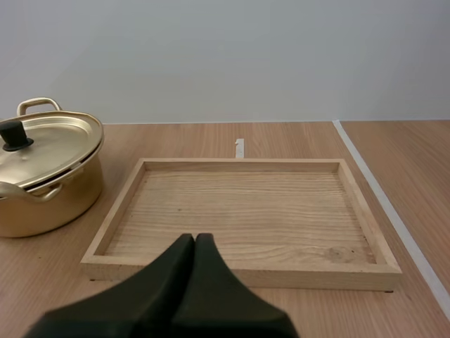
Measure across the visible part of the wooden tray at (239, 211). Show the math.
True size ≈ 26.0 cm
Opposite edges: (105, 217), (377, 225)
Size in pixels = sqrt((377 - 105)^2 + (225 - 217)^2) = 272 px
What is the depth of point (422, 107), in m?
0.447
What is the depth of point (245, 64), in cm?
42.0
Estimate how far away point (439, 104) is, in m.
0.442
